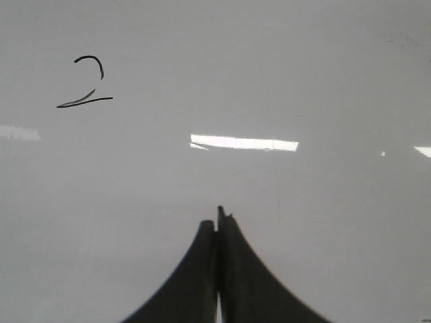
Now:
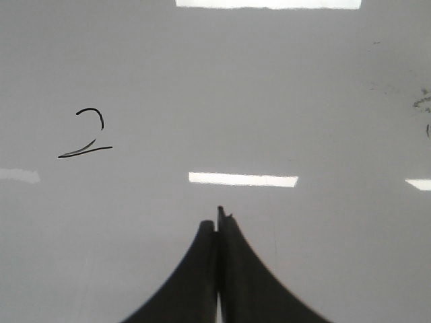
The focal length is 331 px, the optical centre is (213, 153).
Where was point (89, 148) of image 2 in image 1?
[88, 98]
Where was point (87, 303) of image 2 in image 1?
[90, 253]
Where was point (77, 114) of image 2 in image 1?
[75, 61]
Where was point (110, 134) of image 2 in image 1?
[110, 84]
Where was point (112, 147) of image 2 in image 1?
[112, 98]
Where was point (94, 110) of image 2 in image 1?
[93, 58]
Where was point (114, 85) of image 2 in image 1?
[113, 31]
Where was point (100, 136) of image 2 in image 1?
[100, 86]
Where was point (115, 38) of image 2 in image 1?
out of view
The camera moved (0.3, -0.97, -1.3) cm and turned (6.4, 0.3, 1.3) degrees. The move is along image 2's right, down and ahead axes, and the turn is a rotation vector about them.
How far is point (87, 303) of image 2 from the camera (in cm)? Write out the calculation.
Same point in image 1: (90, 253)
Lens distortion: small
With the camera's turn undone = (90, 253) rotated by (-6.4, -0.3, -1.3) degrees = (86, 298)
Disparity in y = 298 - 303 = -5 px, too small to triangulate
Depth ≈ 35.5 cm
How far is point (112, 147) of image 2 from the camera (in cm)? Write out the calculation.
Same point in image 1: (112, 98)
Lens distortion: small
With the camera's turn undone = (112, 98) rotated by (-6.4, -0.3, -1.3) degrees = (111, 138)
Disparity in y = 138 - 147 = -9 px, too small to triangulate
Depth ≈ 38.1 cm
